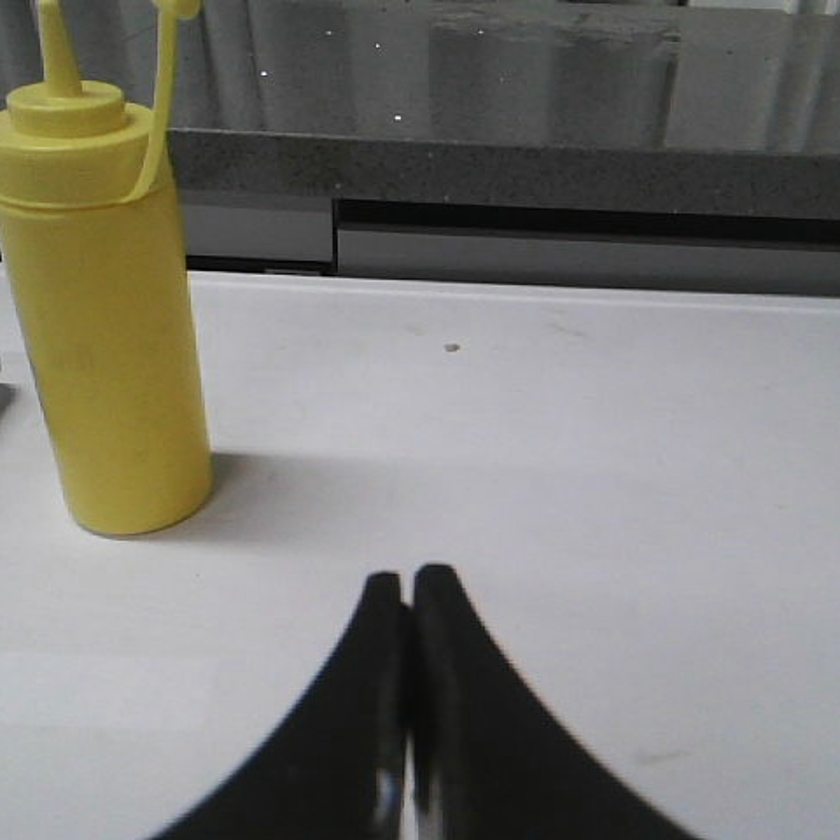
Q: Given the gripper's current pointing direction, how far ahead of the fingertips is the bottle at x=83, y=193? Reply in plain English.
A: About 0.187 m along the axis.
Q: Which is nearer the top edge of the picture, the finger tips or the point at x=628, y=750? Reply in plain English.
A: The finger tips are closer to the top edge than the point at x=628, y=750.
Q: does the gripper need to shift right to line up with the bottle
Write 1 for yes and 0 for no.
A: 0
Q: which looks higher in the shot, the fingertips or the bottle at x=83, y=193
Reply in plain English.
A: The bottle at x=83, y=193 is higher in the shot.
